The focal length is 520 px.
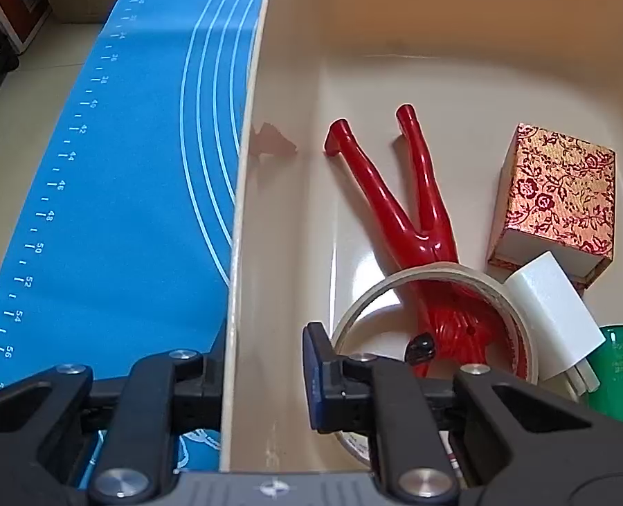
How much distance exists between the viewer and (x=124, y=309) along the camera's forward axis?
0.231m

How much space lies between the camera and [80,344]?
22.5cm

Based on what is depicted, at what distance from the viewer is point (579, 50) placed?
0.263 metres

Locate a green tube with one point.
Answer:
(618, 374)

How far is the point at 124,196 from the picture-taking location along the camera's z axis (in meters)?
0.254

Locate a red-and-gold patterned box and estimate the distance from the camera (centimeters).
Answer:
(556,201), 20.4 centimeters

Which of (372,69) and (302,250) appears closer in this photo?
(302,250)

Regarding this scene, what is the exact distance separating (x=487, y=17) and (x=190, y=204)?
0.196m

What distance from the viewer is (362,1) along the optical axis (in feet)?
0.844

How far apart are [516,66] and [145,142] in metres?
0.221

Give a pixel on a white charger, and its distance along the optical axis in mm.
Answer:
[556,311], 187 mm

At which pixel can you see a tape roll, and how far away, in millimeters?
[379,304], 222 millimeters

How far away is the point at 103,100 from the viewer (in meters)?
0.280

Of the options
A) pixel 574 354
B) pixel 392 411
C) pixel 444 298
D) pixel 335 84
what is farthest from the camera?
pixel 335 84

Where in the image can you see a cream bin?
[275, 48]

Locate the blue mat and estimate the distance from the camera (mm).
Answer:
[137, 118], 274 mm

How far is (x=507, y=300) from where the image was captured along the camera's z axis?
19.0 centimetres

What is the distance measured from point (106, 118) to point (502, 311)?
0.233 m

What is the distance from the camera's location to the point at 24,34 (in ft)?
3.009

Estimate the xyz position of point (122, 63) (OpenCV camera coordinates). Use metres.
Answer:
(-0.118, -0.118, 0.292)

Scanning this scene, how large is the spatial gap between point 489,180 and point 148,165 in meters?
0.178

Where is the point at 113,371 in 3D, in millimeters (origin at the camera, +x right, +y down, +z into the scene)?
(-89, 55, 220)
